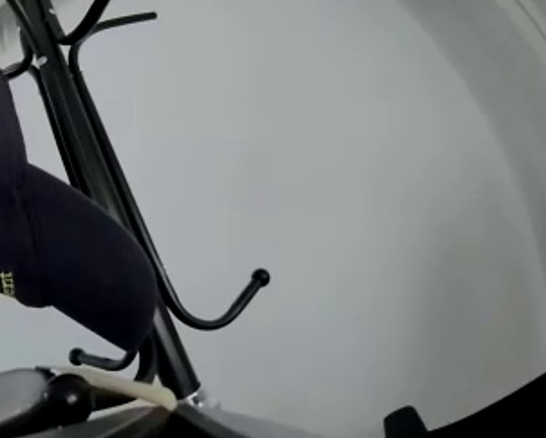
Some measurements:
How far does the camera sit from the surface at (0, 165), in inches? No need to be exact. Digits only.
4
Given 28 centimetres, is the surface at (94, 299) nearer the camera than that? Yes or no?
Yes
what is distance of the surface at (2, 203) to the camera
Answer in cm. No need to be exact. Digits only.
11
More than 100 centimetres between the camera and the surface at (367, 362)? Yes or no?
No
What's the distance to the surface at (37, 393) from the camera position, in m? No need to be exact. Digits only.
0.07
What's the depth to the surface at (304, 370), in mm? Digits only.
748
